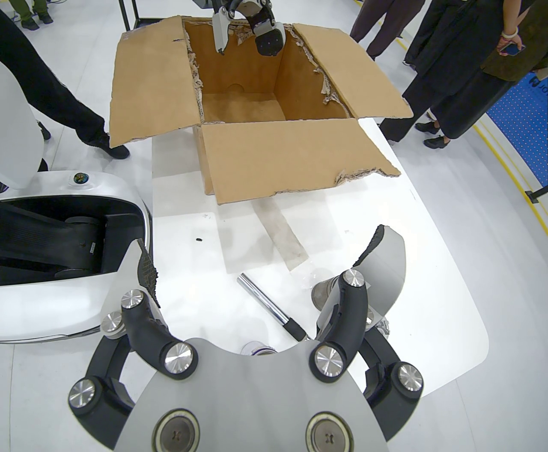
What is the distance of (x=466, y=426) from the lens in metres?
0.887

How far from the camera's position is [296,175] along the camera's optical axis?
0.231 metres

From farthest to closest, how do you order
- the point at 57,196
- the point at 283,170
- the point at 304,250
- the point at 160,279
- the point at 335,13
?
the point at 335,13 → the point at 57,196 → the point at 304,250 → the point at 160,279 → the point at 283,170

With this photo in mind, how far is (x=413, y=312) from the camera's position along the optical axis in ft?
1.196

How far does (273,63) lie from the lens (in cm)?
44.8

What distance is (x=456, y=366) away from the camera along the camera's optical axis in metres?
0.336

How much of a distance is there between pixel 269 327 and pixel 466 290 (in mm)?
423

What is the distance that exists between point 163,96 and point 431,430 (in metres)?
1.607

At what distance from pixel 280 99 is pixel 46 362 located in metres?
1.207

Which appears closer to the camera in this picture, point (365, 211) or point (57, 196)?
point (365, 211)

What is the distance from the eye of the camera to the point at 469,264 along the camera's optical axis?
129.0 centimetres

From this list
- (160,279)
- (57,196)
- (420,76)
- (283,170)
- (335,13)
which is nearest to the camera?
(283,170)

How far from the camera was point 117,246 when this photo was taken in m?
0.753

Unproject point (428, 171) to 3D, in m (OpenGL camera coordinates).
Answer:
(1.343, 0.417, -1.590)

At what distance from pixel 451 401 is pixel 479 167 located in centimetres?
198.7

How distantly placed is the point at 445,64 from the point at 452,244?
43.41 inches

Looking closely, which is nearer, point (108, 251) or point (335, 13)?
point (108, 251)

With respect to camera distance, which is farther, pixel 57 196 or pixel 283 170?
pixel 57 196

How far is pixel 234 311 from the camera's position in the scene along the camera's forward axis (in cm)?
31.9

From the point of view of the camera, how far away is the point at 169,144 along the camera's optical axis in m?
0.429

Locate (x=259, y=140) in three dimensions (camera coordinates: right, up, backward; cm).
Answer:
(-0.6, 10.0, -24.7)

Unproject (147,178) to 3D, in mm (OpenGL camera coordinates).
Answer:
(-636, 242, -1112)

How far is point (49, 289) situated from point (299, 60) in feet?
2.926
